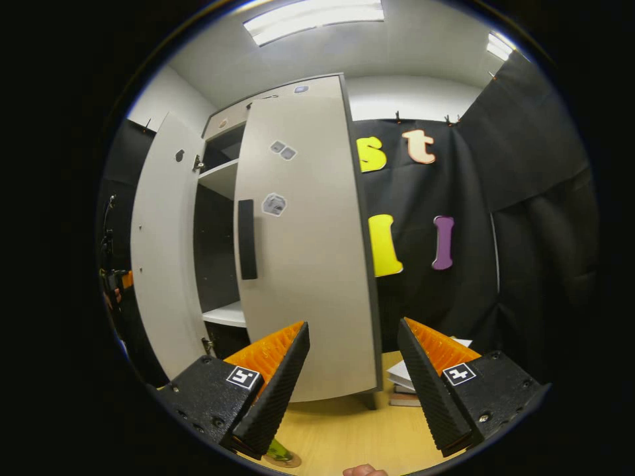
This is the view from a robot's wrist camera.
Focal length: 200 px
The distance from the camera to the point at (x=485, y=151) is 70.7 cm.
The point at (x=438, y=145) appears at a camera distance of 89.2 cm.
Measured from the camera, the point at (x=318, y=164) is 39.8 cm away.
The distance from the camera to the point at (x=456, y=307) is 82.3 cm.
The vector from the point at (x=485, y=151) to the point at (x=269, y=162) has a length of 116.1 cm.
